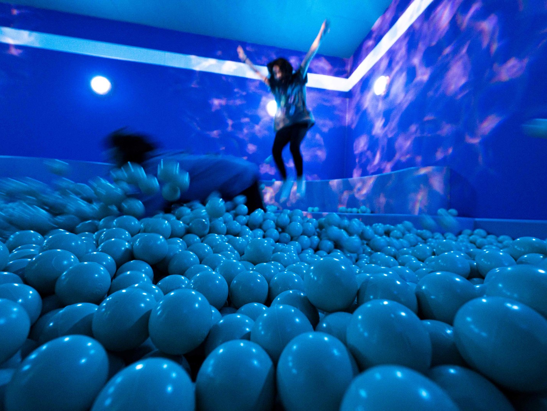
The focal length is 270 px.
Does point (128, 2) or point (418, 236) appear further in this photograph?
point (128, 2)

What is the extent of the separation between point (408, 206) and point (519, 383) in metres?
1.84

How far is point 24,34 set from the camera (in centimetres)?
296

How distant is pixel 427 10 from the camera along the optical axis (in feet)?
7.53

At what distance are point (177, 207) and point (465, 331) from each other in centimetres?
119

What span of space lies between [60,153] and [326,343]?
3.79m

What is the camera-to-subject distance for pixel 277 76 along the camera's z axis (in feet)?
8.18

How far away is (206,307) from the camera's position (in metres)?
0.37

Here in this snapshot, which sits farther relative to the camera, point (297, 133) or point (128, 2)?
point (128, 2)

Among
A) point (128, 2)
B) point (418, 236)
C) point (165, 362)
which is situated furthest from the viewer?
point (128, 2)

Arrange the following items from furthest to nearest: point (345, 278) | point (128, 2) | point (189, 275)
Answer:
point (128, 2)
point (189, 275)
point (345, 278)

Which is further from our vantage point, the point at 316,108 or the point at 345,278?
the point at 316,108

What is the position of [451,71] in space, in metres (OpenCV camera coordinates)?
(1.27, -0.95, 2.00)

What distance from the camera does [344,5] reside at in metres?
2.92

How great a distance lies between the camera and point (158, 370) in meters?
0.24

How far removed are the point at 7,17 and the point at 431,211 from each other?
15.2 ft

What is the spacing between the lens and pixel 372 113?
3.18m

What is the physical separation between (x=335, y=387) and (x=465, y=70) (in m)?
2.29

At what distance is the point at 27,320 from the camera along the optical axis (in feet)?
1.06

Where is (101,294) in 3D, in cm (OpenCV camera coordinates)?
(-31, 16, 48)

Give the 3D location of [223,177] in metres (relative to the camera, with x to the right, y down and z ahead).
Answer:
(-0.28, -0.16, 1.52)

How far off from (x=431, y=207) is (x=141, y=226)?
1.71 metres

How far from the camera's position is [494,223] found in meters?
1.46
